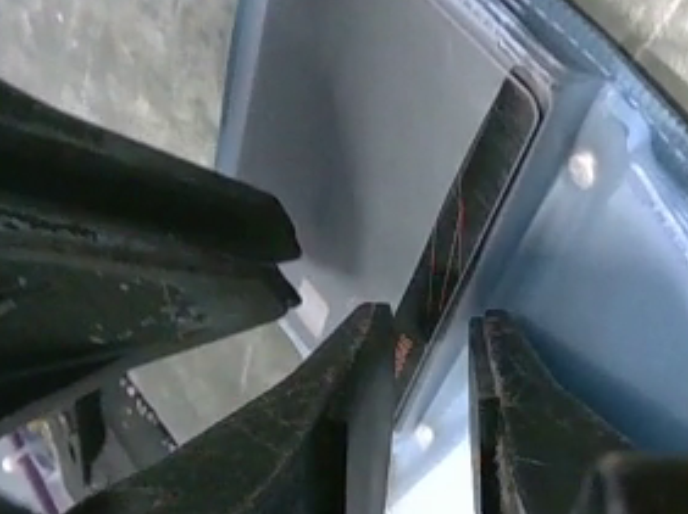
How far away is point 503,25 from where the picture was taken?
12.0 centimetres

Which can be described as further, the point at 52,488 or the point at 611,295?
the point at 52,488

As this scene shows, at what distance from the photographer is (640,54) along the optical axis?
113 mm

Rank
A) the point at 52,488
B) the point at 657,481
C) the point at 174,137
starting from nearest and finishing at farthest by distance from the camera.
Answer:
the point at 657,481 < the point at 174,137 < the point at 52,488

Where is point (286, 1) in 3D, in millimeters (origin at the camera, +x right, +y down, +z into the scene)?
(-10, -44, 166)

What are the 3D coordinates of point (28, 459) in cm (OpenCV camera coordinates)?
(-15.5, 10.0, 50.5)

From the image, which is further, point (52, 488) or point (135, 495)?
point (52, 488)

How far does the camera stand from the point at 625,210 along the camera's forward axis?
0.12 m

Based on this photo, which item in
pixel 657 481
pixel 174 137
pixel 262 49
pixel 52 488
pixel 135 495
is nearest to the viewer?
pixel 657 481

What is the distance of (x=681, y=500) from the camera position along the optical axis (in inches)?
1.27

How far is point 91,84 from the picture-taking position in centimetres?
28.5

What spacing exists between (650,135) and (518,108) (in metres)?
0.02

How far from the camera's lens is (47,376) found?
16.8 centimetres

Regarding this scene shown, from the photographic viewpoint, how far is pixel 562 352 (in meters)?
0.13

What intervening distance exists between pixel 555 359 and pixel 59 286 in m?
0.07

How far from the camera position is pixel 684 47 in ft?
0.35

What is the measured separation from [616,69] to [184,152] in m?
0.15

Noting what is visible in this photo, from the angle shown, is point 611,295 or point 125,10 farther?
point 125,10

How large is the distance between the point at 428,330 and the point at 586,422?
0.198ft

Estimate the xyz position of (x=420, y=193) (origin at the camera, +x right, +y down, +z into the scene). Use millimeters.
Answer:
(12, -10, 145)

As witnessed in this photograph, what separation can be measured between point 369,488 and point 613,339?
0.121 feet

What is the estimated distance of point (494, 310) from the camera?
143mm
